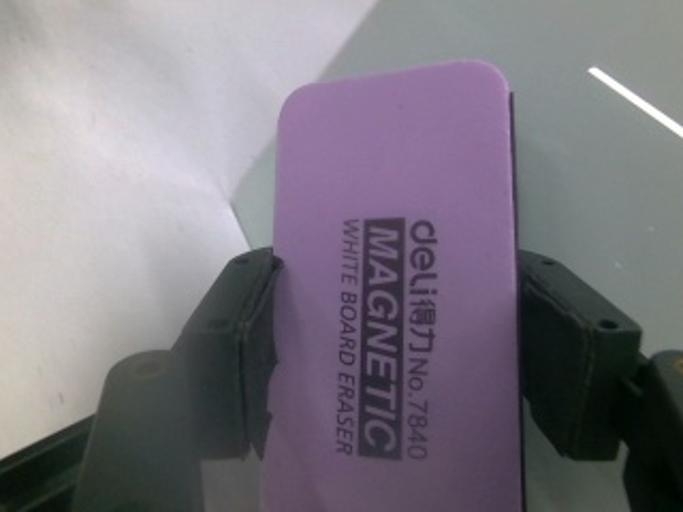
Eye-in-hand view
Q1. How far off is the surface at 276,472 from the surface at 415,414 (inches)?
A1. About 1in

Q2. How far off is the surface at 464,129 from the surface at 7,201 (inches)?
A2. About 6in

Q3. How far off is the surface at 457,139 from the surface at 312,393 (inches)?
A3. About 2in

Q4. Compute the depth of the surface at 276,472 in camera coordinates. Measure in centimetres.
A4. About 8cm

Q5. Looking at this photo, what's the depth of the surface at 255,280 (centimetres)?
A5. About 8cm

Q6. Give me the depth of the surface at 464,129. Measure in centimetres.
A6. About 8cm

